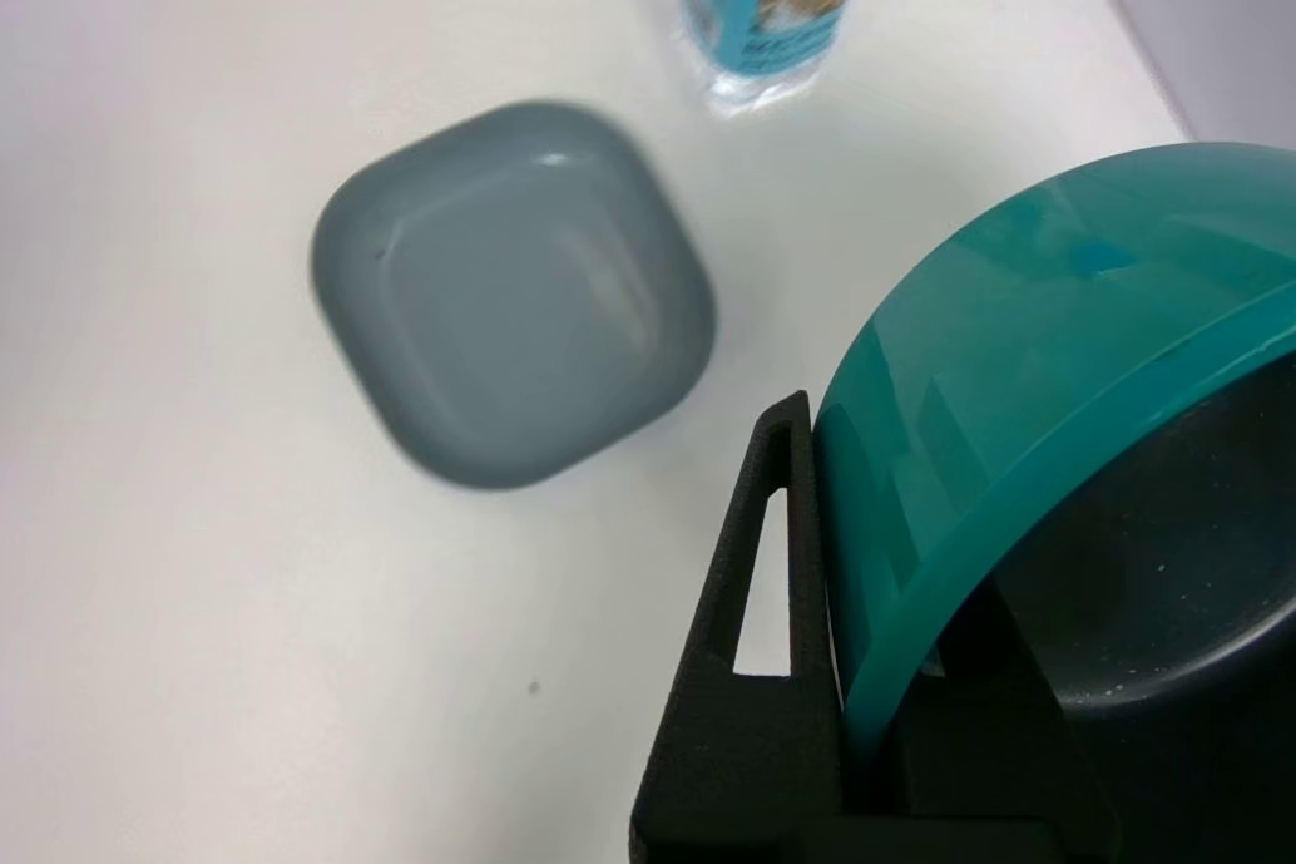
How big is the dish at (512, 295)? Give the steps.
Real size ≈ 14.4 cm
Edge pixels: (354, 376), (673, 209)
Size in the image = √((673 - 354)² + (376 - 209)²) = 360 px
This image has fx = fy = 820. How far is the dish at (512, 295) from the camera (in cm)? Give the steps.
Distance = focal length · real size / size in the image = 820 · 14.4 / 360 = 32.8 cm
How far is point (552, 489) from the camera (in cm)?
32.5
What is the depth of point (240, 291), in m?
0.31
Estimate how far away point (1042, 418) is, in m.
0.05
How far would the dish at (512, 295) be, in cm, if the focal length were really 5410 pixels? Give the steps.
Distance = focal length · real size / size in the image = 5410 · 14.4 / 360 = 216.4 cm
